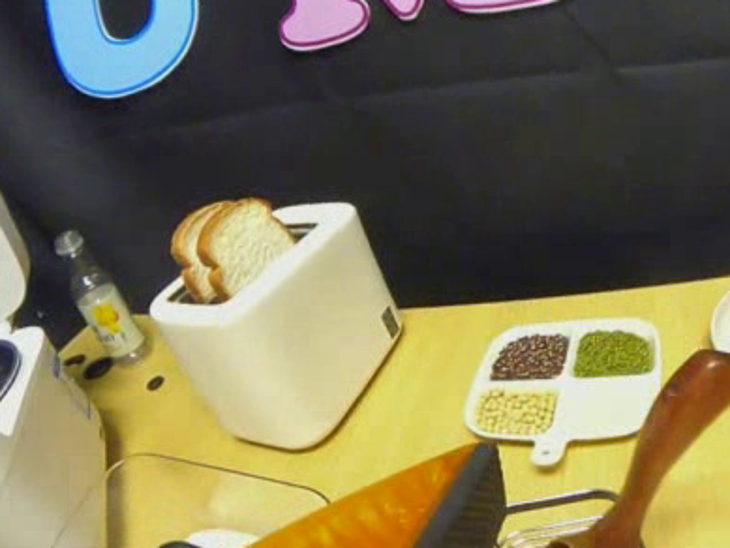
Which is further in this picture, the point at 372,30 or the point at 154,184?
the point at 154,184

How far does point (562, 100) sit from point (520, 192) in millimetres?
134

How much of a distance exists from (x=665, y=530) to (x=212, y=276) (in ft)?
1.319

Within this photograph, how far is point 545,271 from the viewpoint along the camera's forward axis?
72.6 cm

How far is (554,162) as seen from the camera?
0.651 m

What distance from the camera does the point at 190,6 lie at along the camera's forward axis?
2.326ft

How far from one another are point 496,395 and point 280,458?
0.719 ft

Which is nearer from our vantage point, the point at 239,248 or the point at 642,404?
the point at 642,404

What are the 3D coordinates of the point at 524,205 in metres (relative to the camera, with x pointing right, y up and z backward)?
(0.189, 0.092, -0.691)

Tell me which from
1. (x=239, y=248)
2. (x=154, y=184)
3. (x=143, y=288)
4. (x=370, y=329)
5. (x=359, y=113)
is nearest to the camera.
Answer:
(x=239, y=248)

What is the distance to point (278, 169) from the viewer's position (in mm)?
777

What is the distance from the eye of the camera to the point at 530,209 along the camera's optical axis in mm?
690

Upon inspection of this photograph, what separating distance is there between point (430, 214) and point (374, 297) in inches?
6.52

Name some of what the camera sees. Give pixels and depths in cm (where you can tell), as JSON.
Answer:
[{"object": "small bottle", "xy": [102, 293]}, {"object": "clear container", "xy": [192, 509]}, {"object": "brown wooden spoon", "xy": [659, 462]}, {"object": "white toaster", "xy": [274, 331], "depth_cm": 50.8}]

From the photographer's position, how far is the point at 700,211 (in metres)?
0.623

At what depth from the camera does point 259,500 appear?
1.631 feet

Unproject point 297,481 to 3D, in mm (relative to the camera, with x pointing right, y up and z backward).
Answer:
(-77, -203, -510)

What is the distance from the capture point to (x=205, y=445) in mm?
602
